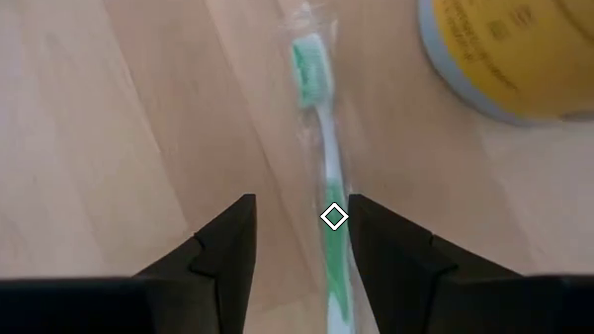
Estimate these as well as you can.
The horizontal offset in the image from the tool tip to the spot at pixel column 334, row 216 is 16 millimetres to the right.
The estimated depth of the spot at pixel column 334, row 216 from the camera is 147 millimetres.
